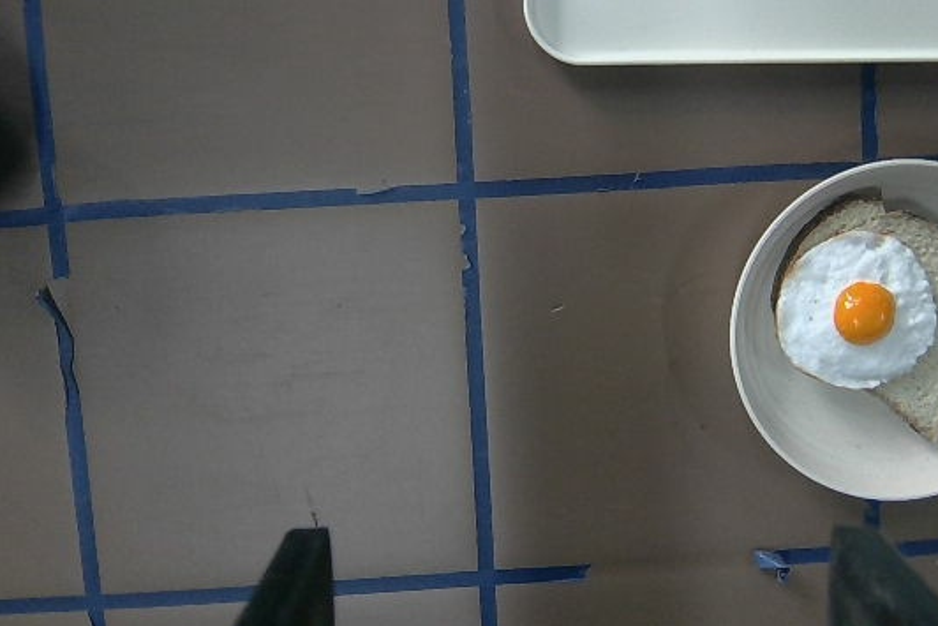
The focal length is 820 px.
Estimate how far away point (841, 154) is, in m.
0.485
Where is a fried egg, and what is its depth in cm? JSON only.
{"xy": [856, 309], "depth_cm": 45.7}
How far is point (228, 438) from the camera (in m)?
0.493
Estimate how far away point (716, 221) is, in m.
0.487
